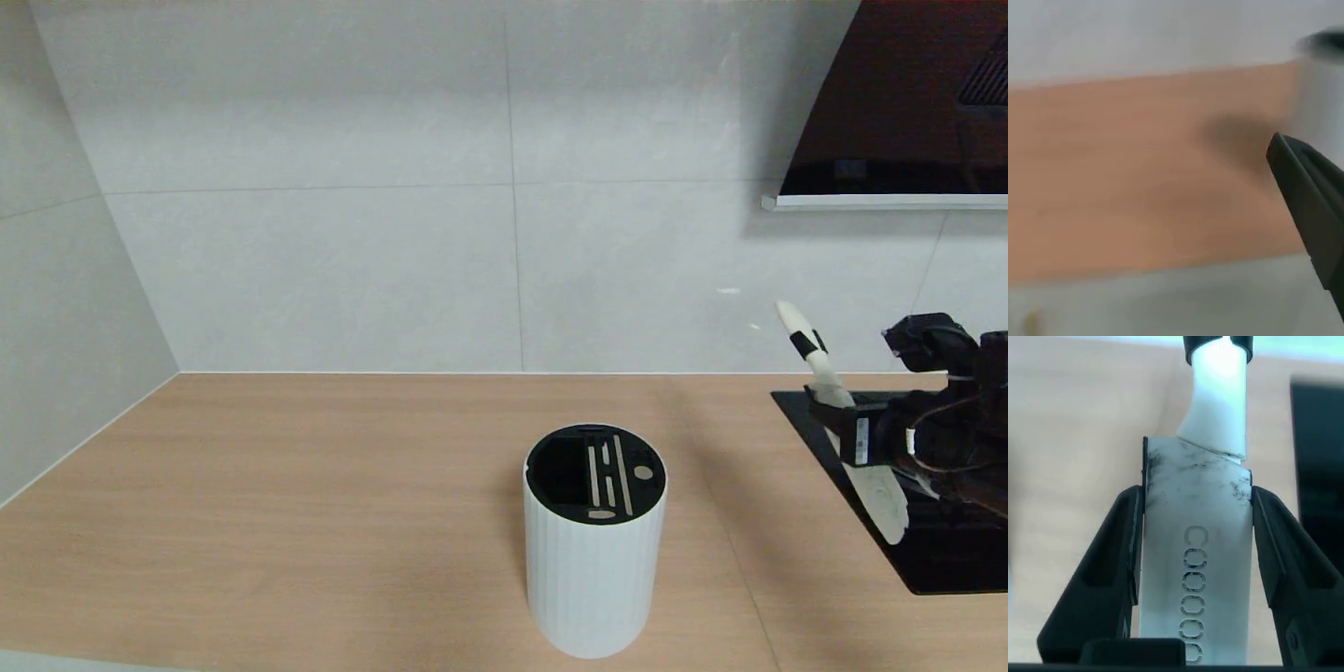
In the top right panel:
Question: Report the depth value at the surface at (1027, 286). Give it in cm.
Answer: about 40.4 cm

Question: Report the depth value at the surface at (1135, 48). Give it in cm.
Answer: about 89.4 cm

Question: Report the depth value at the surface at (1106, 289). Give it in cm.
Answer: about 44.1 cm

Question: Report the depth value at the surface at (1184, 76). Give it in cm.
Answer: about 92.0 cm

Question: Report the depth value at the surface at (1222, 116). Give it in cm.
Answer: about 72.7 cm

